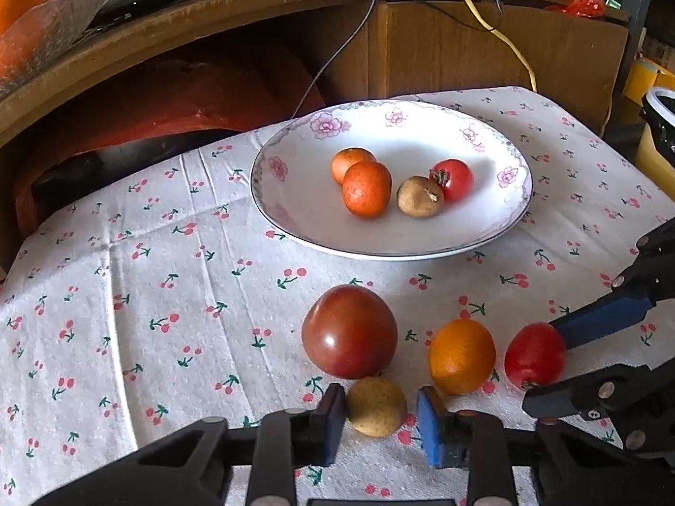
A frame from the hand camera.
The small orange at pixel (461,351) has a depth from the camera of 6.3in.
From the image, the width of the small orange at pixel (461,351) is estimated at 1.2in.
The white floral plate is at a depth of 11.3in.
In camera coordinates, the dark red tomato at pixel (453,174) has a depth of 9.0in.
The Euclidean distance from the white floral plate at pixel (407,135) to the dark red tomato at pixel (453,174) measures 3.3in.
